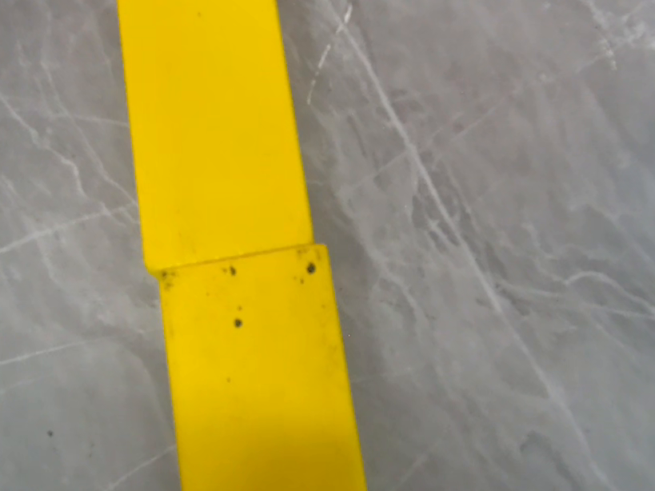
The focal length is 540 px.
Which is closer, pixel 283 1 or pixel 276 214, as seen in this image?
pixel 276 214

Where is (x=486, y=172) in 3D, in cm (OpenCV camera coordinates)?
(3.3, -1.4, 11.6)

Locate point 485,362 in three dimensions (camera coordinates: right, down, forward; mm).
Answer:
(31, 22, 107)

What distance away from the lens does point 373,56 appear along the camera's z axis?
0.398ft

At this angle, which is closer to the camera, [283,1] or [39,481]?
[39,481]

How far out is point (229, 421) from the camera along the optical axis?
0.089 meters

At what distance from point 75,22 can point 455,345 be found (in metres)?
0.105

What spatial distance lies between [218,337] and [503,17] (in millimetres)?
90

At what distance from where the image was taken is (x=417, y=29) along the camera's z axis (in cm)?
12.3

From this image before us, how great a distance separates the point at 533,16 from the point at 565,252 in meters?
0.050

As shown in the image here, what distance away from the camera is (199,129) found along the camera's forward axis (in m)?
0.101

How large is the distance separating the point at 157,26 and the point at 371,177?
0.050 metres

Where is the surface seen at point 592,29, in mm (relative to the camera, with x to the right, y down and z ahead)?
(57, -43, 125)

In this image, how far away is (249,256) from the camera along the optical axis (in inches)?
3.75

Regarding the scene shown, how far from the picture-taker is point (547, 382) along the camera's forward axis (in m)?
0.106

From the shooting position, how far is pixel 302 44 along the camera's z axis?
0.121m

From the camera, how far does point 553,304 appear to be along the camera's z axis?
0.110 m

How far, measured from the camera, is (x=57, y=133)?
0.115m

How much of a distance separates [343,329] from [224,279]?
0.027 m

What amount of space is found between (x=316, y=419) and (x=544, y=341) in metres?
0.049
